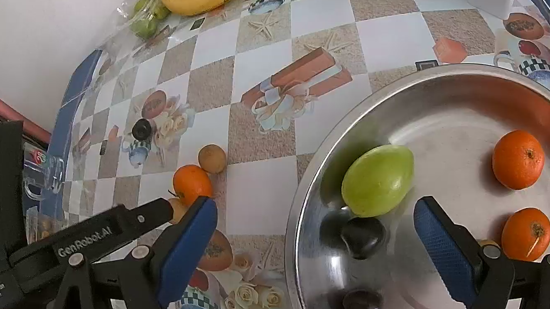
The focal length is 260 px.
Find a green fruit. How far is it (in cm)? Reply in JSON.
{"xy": [378, 180], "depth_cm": 14.3}
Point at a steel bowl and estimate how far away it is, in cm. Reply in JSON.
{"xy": [450, 113], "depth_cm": 16.8}
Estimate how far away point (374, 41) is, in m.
0.219
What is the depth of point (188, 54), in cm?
29.6
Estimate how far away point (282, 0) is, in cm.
28.1
